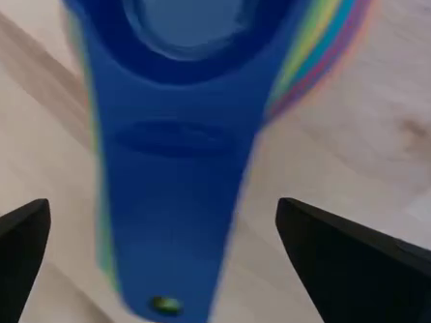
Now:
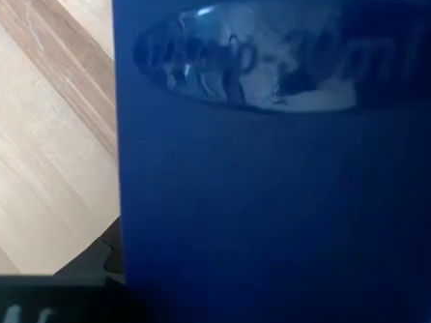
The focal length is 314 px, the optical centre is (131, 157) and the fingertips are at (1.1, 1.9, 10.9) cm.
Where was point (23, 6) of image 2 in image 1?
[30, 64]
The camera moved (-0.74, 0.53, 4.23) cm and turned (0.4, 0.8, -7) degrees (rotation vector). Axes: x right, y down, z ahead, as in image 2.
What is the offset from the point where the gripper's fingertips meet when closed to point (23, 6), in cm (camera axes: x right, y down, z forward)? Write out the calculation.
Same point in image 1: (30, 64)
Lens distortion: small
Corrected for the turn = (30, 64) rotated by (-0.4, -0.8, 7) degrees = (37, 54)
Parallax in y = 54 − 6 = 48 px
Pixels from centre = 54 − 157 = -103 px
Depth = (focal length × move down − pixels from centre × move ahead) ÷ parallax = (314 × 0.53 − (-103) × 4.23) ÷ 48 = (166.42 − (-435.69)) ÷ 48 = 602.11 ÷ 48 = 12.5 cm
Right of the camera = (x − centre x) × depth ÷ focal length = (23 − 131) × 12.5 ÷ 314 = -4.3 cm
Down from the camera = (y − centre y) × depth ÷ focal length = (6 − 157) × 12.5 ÷ 314 = -6.0 cm
From the fingertips = (right, down, depth) − fingertips = (-4.3, -6.0, 12.5) − (1.1, 1.9, 10.9) = (-5.4, -7.9, 1.6) cm
Between the fingers? no
